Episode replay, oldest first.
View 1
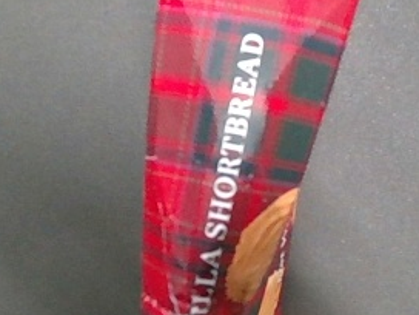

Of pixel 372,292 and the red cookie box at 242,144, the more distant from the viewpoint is pixel 372,292.
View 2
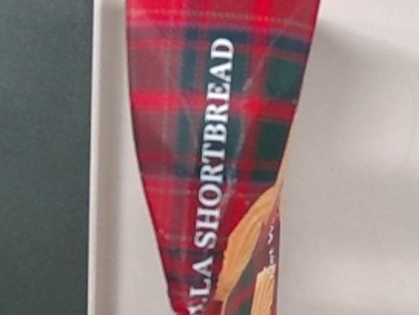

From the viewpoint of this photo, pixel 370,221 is 23.4 cm away.
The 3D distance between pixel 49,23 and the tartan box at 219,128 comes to 13.9 cm.
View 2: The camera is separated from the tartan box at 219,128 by 11.7 cm.
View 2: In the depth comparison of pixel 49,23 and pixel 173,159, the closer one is pixel 173,159.
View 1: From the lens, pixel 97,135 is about 22.9 cm away.
